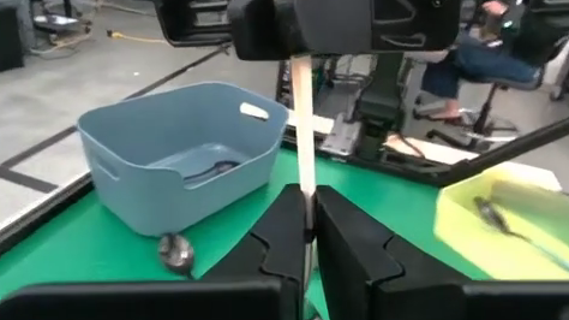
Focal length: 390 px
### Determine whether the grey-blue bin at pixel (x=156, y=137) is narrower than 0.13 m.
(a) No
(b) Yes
(a) No

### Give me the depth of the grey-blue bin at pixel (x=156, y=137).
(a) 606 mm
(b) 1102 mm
(a) 606 mm

